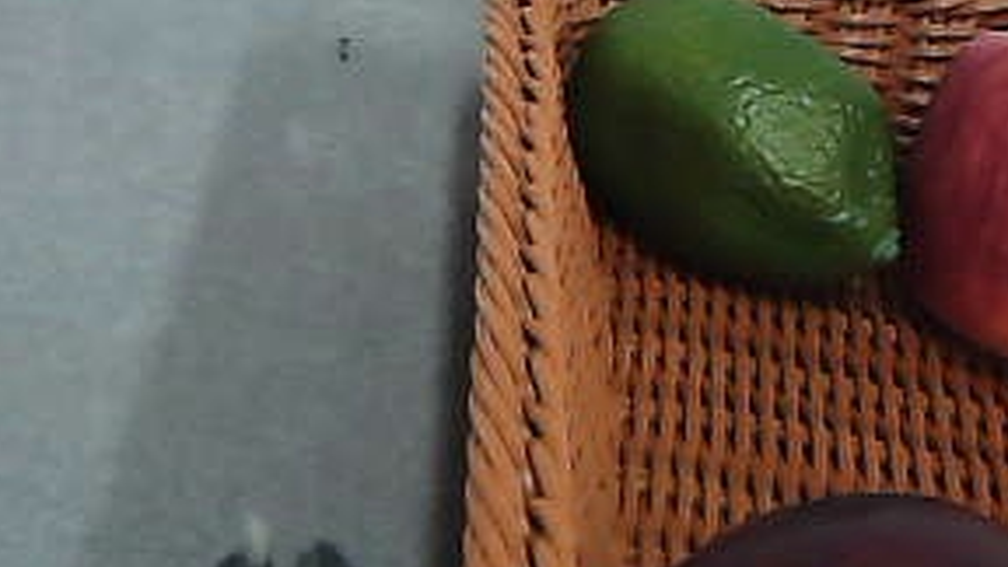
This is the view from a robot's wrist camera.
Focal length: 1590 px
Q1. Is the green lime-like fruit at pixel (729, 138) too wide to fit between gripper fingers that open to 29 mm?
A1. Yes

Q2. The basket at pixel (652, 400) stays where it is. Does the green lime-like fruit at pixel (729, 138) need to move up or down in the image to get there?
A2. Down

